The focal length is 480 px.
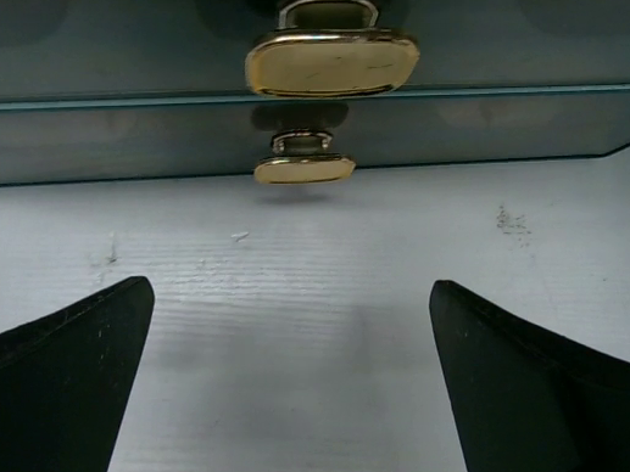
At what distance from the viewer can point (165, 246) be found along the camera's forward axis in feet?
0.725

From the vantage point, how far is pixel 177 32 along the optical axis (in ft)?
0.370

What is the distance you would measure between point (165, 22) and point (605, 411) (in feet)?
0.371

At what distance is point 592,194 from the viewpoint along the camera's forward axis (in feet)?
0.825

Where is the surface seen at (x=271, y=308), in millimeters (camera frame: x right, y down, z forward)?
(-20, 34, 222)

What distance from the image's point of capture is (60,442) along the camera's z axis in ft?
0.314

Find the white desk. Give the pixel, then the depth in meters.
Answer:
(325,397), 0.217 meters

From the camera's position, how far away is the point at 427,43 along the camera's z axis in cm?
12.5

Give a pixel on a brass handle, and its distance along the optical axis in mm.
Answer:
[332, 61], 113 mm

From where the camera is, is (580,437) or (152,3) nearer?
(580,437)

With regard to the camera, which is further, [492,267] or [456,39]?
[492,267]

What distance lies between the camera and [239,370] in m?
0.215

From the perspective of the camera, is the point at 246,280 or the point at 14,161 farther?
the point at 246,280

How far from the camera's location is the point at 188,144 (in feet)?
0.604

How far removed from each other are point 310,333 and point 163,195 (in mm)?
95

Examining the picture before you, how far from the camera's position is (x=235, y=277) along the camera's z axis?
8.74 inches

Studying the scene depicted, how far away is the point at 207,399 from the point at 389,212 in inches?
4.81

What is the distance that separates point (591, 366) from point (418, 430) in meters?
0.154

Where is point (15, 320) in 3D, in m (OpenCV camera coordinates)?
(-0.133, 0.038, 0.208)
